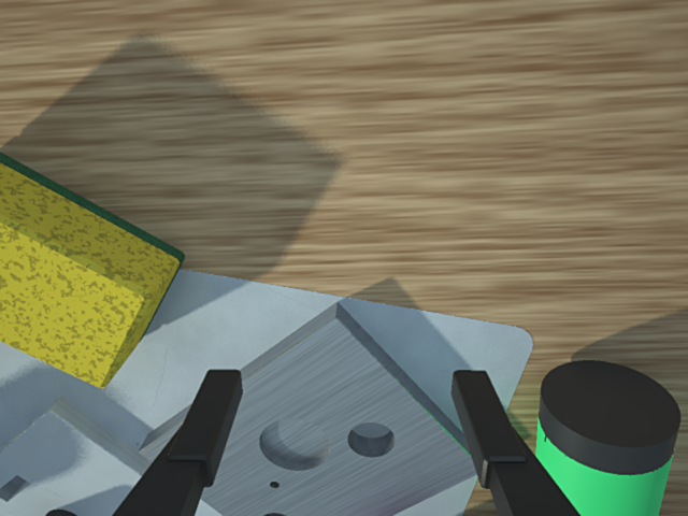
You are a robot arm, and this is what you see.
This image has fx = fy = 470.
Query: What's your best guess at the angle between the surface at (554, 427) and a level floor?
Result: 70 deg
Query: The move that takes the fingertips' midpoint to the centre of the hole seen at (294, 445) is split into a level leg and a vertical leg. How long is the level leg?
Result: 13 cm
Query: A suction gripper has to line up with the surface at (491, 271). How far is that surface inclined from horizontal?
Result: 0 deg
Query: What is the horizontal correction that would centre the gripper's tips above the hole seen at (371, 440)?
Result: 12 cm
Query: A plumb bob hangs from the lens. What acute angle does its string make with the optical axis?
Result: 26 deg
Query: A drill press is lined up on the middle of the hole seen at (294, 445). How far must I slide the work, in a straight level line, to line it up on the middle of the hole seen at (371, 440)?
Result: 4 cm
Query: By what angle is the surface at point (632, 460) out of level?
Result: 2 deg
